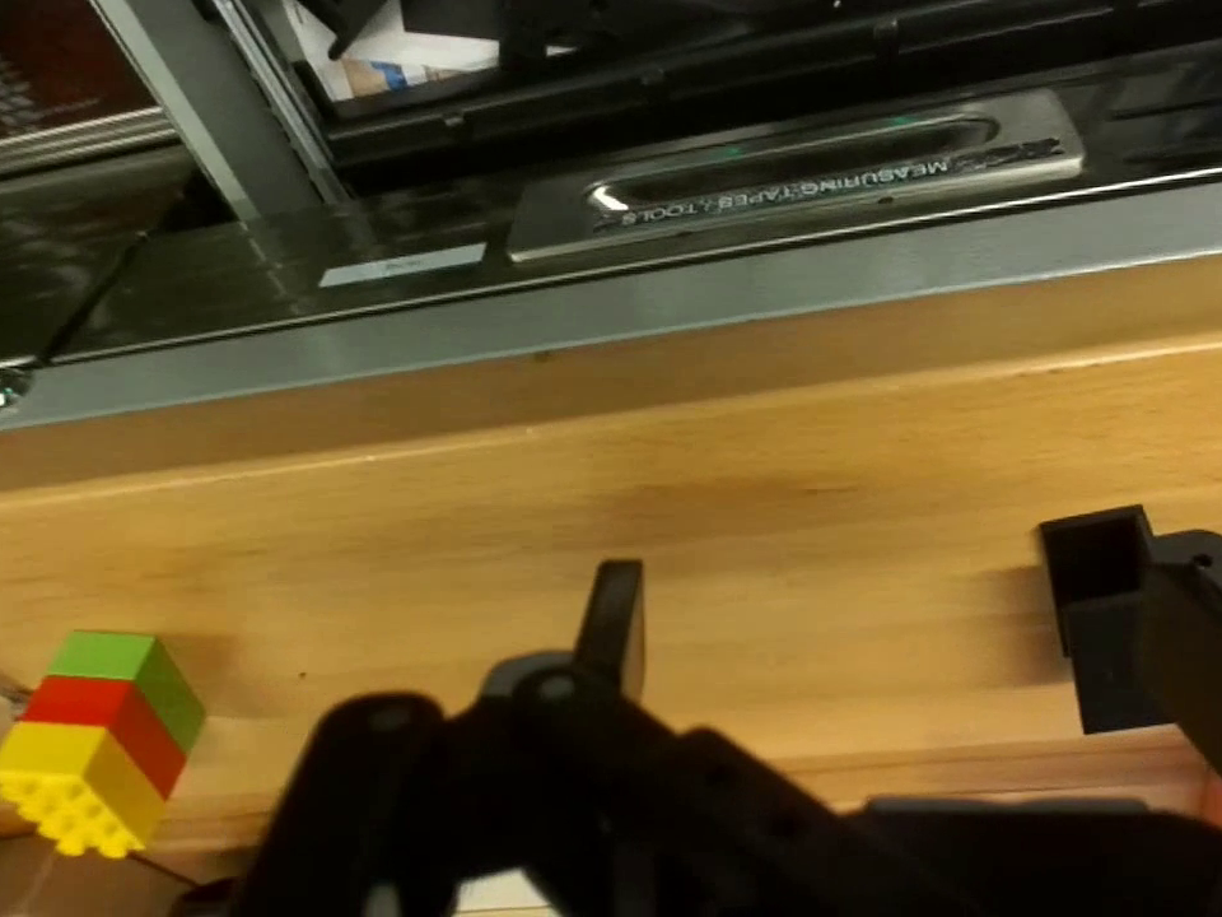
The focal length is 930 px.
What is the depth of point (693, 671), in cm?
37.0
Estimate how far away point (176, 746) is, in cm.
38.5
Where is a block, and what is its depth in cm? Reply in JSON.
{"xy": [61, 768], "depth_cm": 32.5}
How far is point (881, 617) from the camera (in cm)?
33.9
